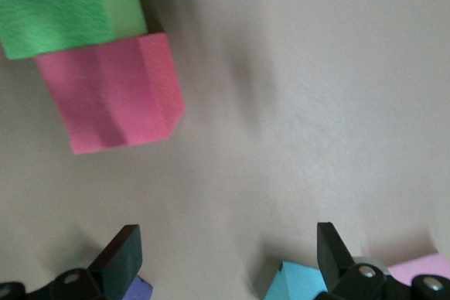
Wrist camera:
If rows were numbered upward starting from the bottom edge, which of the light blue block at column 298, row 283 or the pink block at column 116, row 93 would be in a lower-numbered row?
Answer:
The light blue block
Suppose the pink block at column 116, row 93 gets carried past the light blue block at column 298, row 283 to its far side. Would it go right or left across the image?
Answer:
Right
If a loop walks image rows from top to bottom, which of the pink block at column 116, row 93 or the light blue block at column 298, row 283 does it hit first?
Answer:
The pink block
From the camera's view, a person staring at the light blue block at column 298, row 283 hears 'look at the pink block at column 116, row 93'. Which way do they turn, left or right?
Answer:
Left
